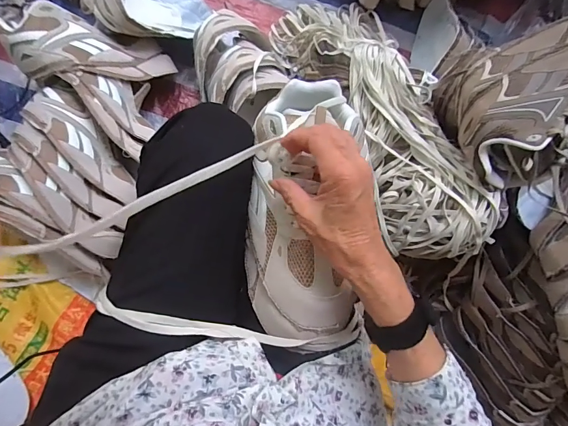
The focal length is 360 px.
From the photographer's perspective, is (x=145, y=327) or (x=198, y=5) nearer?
(x=145, y=327)

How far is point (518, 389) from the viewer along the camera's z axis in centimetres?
66.4

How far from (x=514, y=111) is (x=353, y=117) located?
0.261 m

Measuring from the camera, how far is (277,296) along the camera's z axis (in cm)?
37.2

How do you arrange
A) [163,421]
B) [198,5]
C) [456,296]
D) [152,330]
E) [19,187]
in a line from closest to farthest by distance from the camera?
[163,421] → [152,330] → [19,187] → [456,296] → [198,5]

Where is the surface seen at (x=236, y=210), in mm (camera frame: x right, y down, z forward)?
(-55, -3, 417)

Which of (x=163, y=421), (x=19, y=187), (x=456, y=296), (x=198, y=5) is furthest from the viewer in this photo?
(x=198, y=5)

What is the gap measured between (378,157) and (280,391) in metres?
0.438

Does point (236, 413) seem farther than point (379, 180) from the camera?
No

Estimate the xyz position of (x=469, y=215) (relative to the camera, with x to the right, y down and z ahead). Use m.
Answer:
(0.275, 0.004, 0.536)

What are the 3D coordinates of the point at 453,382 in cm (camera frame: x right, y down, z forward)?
(14.0, 14.0, 29.9)

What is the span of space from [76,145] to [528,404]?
0.941 meters

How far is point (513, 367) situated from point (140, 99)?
869mm

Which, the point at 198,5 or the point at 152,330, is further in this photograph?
the point at 198,5

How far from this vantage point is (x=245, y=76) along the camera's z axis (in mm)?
659

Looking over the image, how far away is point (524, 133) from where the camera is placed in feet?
1.596

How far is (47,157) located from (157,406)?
492mm

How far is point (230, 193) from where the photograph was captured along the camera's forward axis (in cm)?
41.1

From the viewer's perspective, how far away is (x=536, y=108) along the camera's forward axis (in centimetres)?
48.7

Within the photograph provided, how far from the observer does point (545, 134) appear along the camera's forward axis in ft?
1.574

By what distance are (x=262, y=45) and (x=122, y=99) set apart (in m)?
0.314

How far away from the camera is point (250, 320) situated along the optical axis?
43.3 centimetres

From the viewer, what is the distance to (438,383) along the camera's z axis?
0.293 metres
